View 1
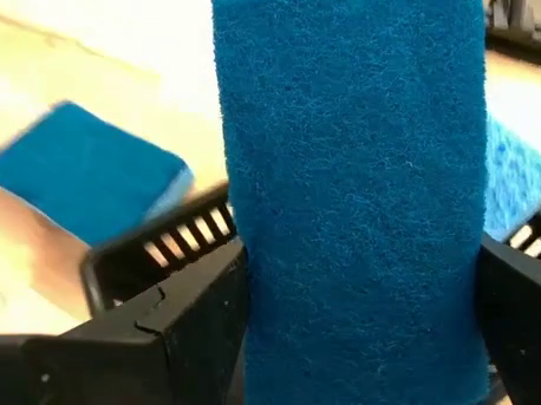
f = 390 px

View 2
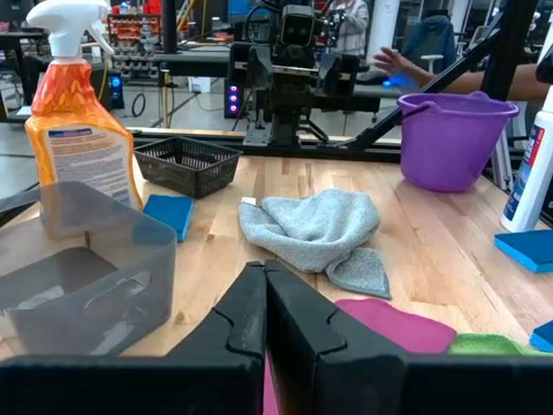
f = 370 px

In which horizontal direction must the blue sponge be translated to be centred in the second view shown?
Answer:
right
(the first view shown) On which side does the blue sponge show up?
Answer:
right
